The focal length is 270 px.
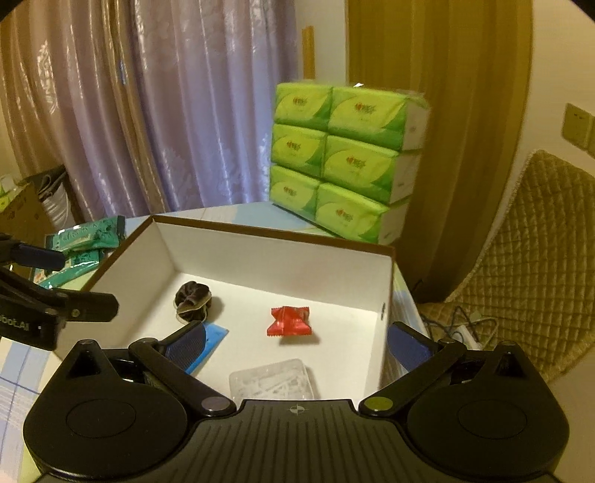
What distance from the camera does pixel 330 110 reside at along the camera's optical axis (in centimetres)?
38.6

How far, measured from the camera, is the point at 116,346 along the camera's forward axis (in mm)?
316

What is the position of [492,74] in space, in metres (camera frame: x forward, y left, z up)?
(0.408, -0.441, 0.412)

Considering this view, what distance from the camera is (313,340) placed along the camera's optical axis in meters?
0.334

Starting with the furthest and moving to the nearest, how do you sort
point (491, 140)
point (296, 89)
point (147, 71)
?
point (147, 71)
point (491, 140)
point (296, 89)

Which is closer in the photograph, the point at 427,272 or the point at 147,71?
the point at 427,272

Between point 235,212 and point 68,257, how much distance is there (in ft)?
1.256

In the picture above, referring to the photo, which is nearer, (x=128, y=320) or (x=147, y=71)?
(x=128, y=320)

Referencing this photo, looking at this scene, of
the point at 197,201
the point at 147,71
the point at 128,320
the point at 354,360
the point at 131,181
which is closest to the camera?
the point at 354,360

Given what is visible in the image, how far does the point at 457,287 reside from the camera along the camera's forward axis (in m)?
0.758

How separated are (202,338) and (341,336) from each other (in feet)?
0.811

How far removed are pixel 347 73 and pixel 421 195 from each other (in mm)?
342

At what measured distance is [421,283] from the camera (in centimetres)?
81.6

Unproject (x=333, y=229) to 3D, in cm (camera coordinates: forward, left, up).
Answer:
(46.7, -6.0, 4.6)

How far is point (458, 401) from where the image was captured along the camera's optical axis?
0.052m

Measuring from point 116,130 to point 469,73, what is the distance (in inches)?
57.26

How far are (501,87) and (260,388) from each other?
2.496 ft

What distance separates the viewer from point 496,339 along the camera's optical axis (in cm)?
59.0

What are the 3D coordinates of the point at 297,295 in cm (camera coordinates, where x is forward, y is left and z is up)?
(38.2, 0.0, -5.4)

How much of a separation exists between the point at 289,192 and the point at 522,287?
59.5 centimetres

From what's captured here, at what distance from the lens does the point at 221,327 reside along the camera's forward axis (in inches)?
13.84

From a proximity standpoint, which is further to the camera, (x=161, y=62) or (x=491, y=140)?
(x=161, y=62)

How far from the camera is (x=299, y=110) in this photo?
42.4cm
